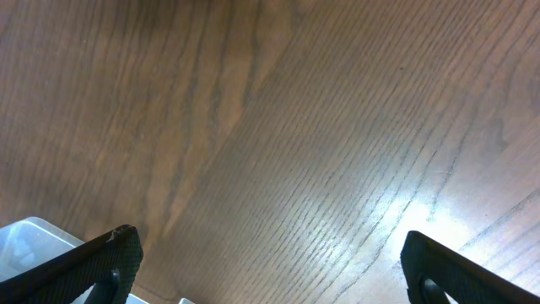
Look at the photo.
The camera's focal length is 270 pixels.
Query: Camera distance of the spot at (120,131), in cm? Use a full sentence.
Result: In camera coordinates, the spot at (120,131) has a depth of 22.7 cm.
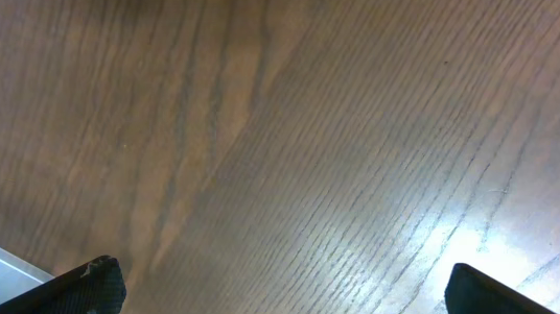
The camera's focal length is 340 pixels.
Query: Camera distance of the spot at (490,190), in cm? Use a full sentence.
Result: In camera coordinates, the spot at (490,190) has a depth of 20.7 cm.
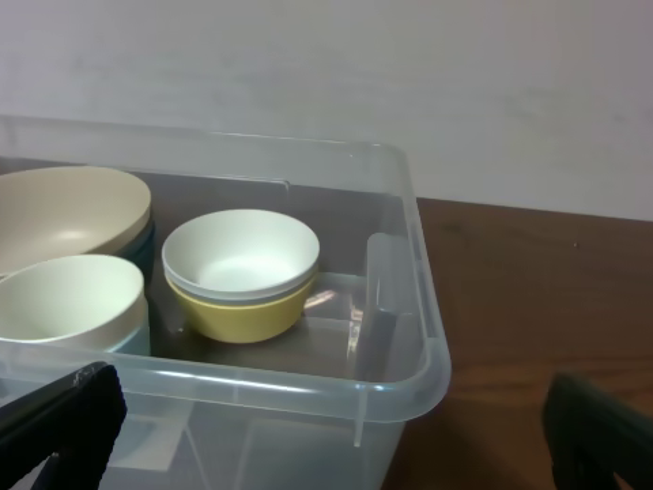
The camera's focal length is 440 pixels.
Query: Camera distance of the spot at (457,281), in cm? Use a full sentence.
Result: In camera coordinates, the spot at (457,281) has a depth of 43.4 cm.
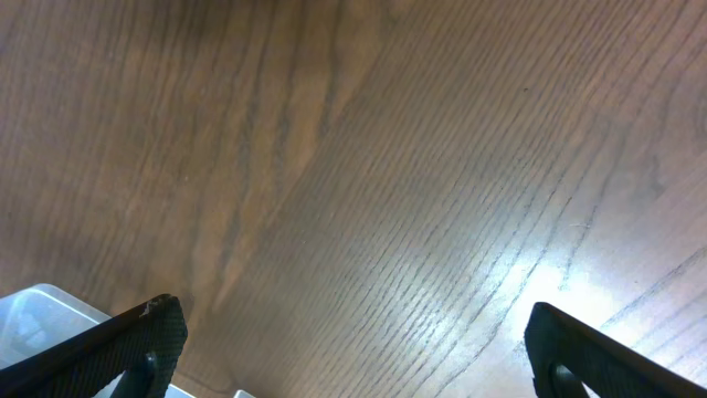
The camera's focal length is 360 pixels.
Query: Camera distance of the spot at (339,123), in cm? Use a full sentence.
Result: In camera coordinates, the spot at (339,123) has a depth of 20.7 cm.
